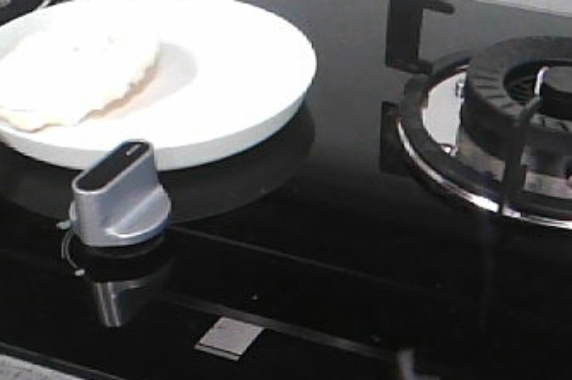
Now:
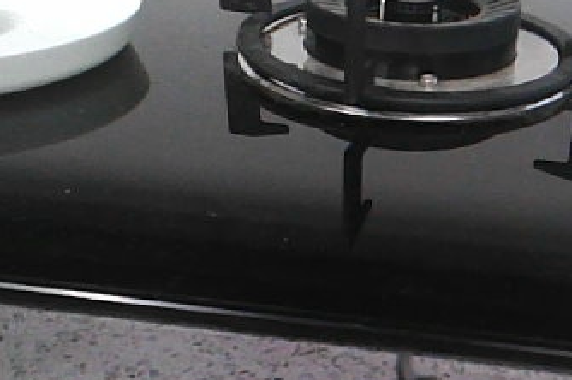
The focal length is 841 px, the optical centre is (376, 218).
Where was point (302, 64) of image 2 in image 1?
[457, 144]
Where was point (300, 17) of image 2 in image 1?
[458, 80]
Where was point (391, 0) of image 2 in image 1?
[548, 88]
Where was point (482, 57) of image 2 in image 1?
out of view
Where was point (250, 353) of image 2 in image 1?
out of view
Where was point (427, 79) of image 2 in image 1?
out of view
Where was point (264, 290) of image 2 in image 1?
out of view
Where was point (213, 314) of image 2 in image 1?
out of view
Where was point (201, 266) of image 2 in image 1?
out of view
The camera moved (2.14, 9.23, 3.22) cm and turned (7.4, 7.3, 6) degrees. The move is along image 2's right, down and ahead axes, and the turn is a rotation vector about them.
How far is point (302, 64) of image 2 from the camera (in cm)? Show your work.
Match in image 1: (457, 144)
Lens distortion: small
With the camera's turn undone = (457, 144) rotated by (-7.4, -7.3, -6) degrees = (347, 250)
Shift in y = 250 - 64 = 186 px
Pixels from centre = 250 - 218 = 32 px
Depth = (focal length * move down - pixels from centre * move ahead) / shift = (841 * 9.23 - 32 * 3.22) / 186 = (7762.43 - 103.04) / 186 = 7659.39 / 186 = 41.2 cm
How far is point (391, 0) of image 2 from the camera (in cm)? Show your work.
Match in image 1: (548, 88)
Lens distortion: small
With the camera's turn undone = (548, 88) rotated by (-7.4, -7.3, -6) degrees = (429, 188)
Shift in y = 188 - 0 = 188 px
Pixels from centre = 188 - 218 = -30 px
Depth = (focal length * move down - pixels from centre * move ahead) / shift = (841 * 9.23 - (-30) * 3.22) / 188 = (7762.43 - (-96.6)) / 188 = 7859.03 / 188 = 41.8 cm
